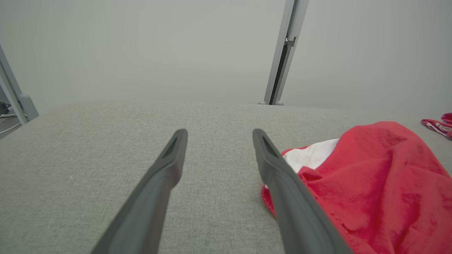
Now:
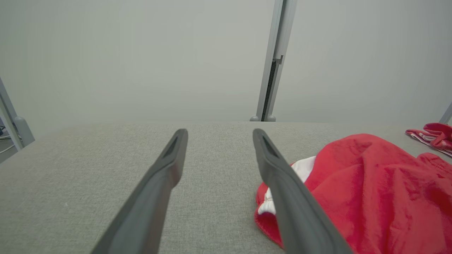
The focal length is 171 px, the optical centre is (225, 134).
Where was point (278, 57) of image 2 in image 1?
[291, 38]
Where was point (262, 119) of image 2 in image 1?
[270, 101]
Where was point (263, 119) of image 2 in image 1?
[271, 101]
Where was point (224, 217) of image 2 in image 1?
[235, 196]
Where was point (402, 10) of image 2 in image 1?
out of view
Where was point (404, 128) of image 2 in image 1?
[420, 117]
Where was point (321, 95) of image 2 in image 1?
[333, 81]
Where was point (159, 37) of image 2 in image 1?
[166, 12]
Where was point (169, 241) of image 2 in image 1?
[179, 217]
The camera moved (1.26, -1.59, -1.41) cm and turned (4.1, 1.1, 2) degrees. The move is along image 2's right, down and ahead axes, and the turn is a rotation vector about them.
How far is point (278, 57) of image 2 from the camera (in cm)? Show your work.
In image 1: (291, 38)
Lens distortion: small
With the camera's turn undone = (291, 38) rotated by (-4.1, -1.1, -2) degrees = (282, 52)
Disparity in y = 52 - 57 = -5 px, too small to triangulate
Depth by eye ≈ 70.6 cm
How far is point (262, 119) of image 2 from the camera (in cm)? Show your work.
In image 1: (270, 101)
Lens distortion: small
With the camera's turn undone = (270, 101) rotated by (-4.1, -1.1, -2) degrees = (265, 112)
Disparity in y = 112 - 119 = -7 px, too small to triangulate
Depth by eye ≈ 85.2 cm
